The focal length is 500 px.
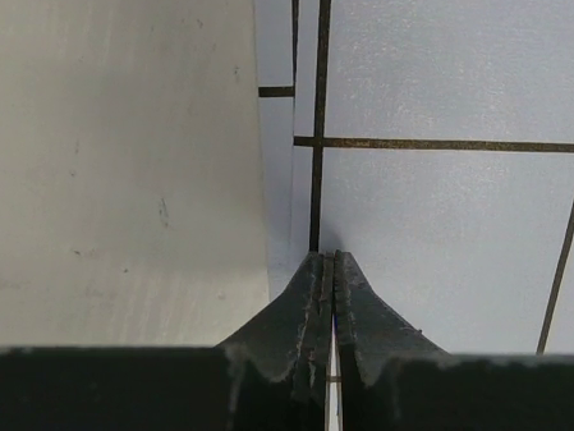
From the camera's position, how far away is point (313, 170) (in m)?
0.14

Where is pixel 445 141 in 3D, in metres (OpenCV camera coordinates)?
(0.046, -0.022, 0.142)

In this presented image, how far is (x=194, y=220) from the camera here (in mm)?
146

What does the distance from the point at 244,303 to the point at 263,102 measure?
0.203ft

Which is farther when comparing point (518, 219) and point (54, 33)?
point (518, 219)

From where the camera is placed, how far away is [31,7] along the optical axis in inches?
4.88

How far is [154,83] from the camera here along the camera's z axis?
131 mm

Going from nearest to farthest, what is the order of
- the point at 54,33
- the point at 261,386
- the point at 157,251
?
the point at 261,386 < the point at 54,33 < the point at 157,251

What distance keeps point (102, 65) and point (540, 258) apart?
5.64 inches

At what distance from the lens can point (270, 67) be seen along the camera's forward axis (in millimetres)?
131

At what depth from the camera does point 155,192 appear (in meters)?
0.14

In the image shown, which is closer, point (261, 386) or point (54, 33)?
point (261, 386)

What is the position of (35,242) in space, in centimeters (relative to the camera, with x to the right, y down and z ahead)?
(-7.1, 0.7, 14.7)

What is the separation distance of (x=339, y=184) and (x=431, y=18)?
0.170ft

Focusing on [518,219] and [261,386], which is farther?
[518,219]

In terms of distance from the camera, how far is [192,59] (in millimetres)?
129

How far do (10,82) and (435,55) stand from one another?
0.11m

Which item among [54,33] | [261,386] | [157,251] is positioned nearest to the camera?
[261,386]

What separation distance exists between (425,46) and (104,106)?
0.09 meters

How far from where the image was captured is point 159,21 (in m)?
0.13

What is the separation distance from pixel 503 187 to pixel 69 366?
0.14 metres

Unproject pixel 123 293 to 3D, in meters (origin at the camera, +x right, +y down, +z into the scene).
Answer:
(-0.048, 0.023, 0.155)

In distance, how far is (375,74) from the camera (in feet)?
0.44
